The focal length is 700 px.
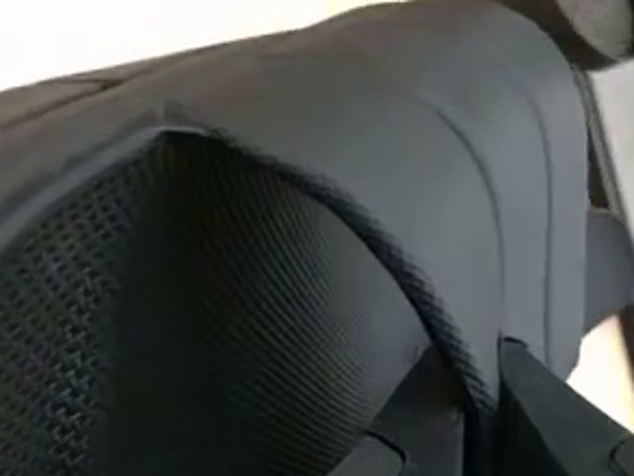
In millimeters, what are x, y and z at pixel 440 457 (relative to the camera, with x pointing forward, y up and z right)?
(66, -21, 12)

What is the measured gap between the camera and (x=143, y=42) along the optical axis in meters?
0.36

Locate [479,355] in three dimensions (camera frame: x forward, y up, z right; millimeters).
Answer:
(86, -15, 21)

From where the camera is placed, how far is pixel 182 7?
0.37m

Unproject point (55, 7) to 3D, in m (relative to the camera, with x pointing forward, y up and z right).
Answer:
(0.339, 0.106, -0.118)

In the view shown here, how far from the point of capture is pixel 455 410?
7.9 cm

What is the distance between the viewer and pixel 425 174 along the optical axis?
0.305 feet

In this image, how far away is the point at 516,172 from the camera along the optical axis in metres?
0.12

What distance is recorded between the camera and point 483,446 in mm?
85

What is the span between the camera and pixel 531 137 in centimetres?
12.6

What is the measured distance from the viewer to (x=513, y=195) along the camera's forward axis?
11.4 cm

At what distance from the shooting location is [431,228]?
89 mm

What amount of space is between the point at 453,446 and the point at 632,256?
18.93 inches

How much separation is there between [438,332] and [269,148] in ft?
0.10
